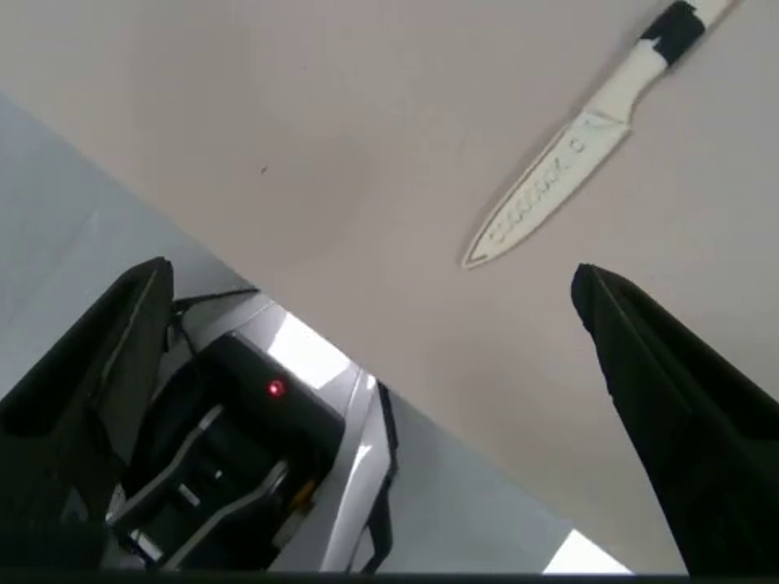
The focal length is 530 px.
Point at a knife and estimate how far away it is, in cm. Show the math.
Position in the image: (589, 137)
Endpoints: (578, 116), (614, 148)
Span in pixels = √((614 - 578)² + (148 - 116)²) = 48 px
Real span ≈ 2.6 cm
Depth = focal length · real span / span in pixels = 530 · 2.6 / 48 = 28.7 cm
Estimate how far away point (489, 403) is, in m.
0.28
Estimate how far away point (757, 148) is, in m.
0.28
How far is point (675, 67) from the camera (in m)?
0.29
